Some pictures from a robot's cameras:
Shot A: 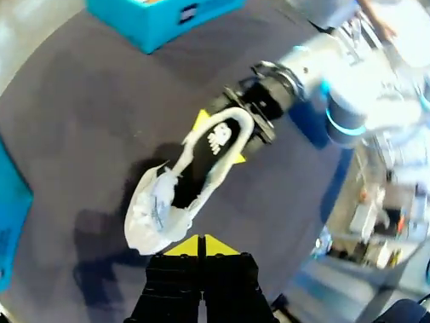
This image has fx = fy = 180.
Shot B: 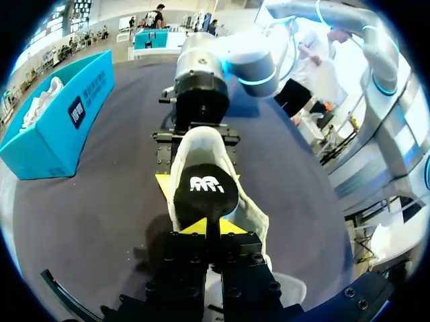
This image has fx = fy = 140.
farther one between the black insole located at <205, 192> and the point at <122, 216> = point at <122, 216>
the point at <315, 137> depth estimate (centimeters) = 162.2
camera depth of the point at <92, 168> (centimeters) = 19.6
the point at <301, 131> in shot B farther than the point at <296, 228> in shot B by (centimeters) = 162.5
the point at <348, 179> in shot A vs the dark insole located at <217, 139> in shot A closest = dark insole located at <217, 139> in shot A
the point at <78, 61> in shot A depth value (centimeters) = 27.7
